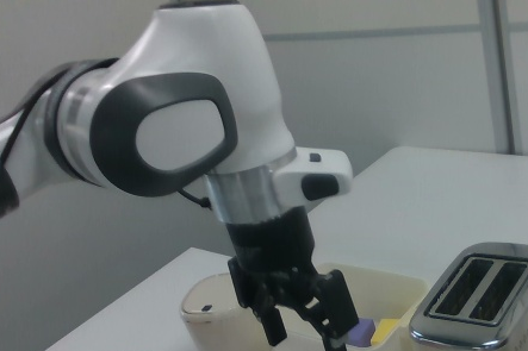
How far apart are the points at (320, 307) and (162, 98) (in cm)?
24.9
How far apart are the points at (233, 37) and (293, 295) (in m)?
0.238
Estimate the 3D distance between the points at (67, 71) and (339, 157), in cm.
24.2
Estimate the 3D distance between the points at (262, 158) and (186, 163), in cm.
7.8
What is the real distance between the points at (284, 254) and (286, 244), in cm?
0.9
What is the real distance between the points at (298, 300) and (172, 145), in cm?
20.3
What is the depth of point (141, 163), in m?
0.528
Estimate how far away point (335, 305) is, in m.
0.660
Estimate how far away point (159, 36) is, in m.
0.549
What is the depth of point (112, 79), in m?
0.533
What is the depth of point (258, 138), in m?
0.600
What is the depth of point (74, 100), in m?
0.549
